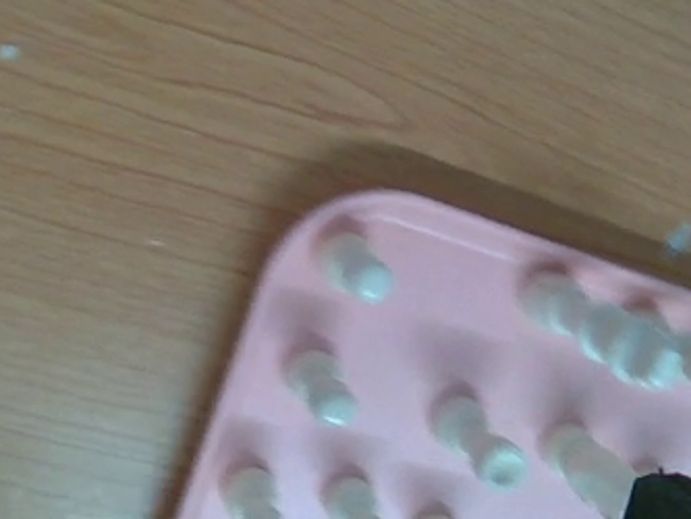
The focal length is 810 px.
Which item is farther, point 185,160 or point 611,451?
point 611,451

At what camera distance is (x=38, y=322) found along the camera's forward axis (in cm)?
21.2

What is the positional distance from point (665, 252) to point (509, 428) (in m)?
0.07

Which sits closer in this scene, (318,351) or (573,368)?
(318,351)

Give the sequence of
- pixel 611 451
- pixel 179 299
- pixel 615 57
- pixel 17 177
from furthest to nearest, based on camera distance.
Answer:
pixel 611 451
pixel 615 57
pixel 179 299
pixel 17 177

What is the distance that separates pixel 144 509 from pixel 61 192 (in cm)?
9.7

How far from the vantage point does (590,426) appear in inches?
10.66

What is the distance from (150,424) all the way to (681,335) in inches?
6.19

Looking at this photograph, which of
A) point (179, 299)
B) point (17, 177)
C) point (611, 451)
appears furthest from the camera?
point (611, 451)

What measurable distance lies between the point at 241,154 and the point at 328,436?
88mm

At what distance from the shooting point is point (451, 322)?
246mm

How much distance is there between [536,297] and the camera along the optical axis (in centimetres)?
24.6

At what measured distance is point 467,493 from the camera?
0.26m

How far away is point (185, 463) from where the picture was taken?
235mm

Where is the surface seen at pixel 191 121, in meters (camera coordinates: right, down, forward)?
(-0.041, -0.037, 0.212)

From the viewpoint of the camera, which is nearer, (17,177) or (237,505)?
(17,177)

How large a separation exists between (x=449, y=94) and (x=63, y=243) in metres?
0.11

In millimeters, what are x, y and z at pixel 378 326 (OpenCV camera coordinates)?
(9, 19, 240)

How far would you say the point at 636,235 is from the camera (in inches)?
10.30

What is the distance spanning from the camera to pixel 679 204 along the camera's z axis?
264mm

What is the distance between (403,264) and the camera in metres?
0.24

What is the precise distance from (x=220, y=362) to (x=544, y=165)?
0.11m

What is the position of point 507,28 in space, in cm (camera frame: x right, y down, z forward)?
(4.5, -6.5, 23.3)
